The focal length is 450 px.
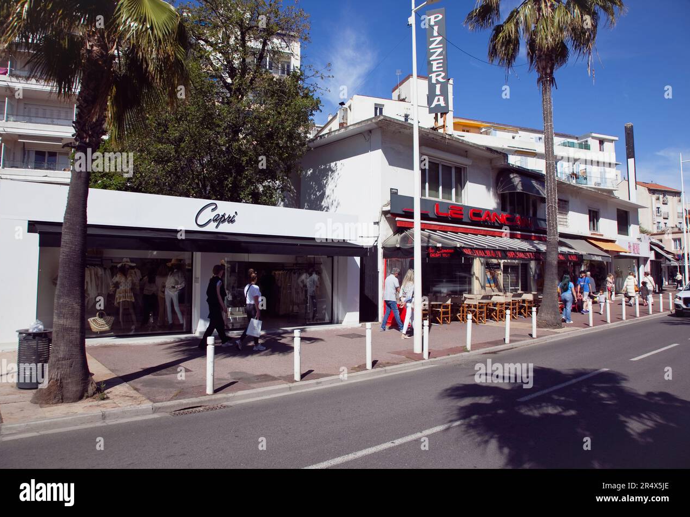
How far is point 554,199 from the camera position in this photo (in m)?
16.3

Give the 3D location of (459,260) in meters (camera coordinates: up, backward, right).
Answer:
(-0.09, -19.95, 5.10)

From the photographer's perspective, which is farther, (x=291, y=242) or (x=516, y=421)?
(x=291, y=242)

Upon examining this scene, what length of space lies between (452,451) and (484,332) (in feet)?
37.6

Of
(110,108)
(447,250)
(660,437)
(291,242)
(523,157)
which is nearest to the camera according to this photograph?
(660,437)

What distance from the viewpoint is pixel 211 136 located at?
17225 mm

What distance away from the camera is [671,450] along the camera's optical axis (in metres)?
4.78

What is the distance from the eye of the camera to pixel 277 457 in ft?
15.6

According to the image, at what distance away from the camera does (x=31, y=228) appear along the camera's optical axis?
10018 mm

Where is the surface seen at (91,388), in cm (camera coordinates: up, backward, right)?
(-203, -700, -398)

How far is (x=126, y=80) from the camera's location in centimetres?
785

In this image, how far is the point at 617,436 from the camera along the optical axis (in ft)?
17.1

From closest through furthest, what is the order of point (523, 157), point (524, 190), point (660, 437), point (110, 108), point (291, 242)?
1. point (660, 437)
2. point (110, 108)
3. point (291, 242)
4. point (524, 190)
5. point (523, 157)

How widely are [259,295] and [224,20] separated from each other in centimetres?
1355

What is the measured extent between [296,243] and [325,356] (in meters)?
4.30

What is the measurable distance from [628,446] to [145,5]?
859 cm

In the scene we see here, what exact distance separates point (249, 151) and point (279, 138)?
4.33 ft

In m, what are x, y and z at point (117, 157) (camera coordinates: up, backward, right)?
(4.77, -20.96, -10.68)

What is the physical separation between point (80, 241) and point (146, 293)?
5988 mm

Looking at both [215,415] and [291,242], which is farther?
[291,242]

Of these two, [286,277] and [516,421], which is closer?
[516,421]

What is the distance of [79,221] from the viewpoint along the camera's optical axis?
697cm

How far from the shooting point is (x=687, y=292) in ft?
64.0
